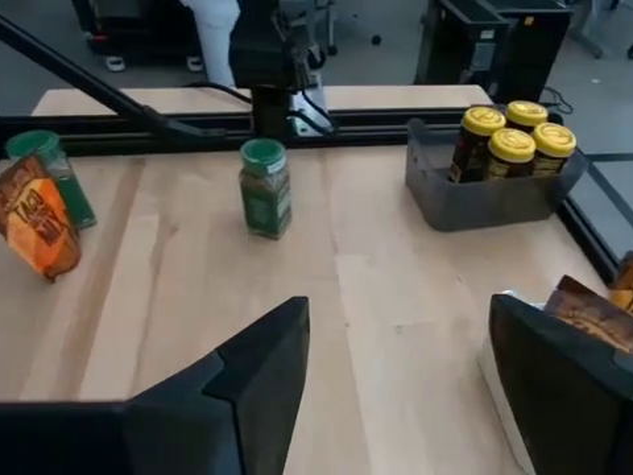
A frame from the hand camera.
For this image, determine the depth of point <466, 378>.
Looks like 381 mm.
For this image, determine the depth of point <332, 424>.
Looks like 355 mm.
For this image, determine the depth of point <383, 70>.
Looks like 2677 mm.
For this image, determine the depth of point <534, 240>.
Looks like 501 mm.
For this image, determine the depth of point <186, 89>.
Looks like 735 mm.
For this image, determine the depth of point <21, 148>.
Looks like 439 mm.
